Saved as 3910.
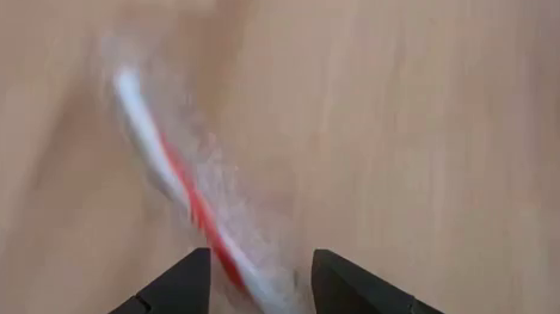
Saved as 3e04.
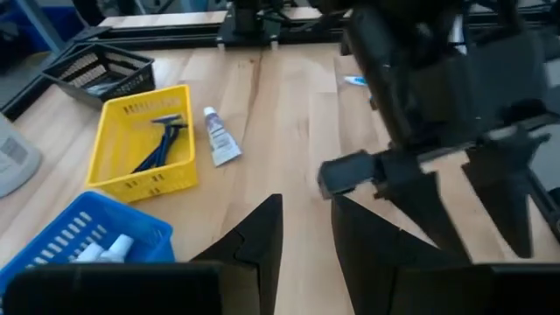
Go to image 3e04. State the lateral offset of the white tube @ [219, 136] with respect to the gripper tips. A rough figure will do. Left 96 mm.
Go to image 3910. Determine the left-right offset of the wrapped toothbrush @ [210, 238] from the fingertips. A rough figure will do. Left 17 mm.
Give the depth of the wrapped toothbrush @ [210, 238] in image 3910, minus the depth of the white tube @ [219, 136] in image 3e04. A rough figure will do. -261 mm.
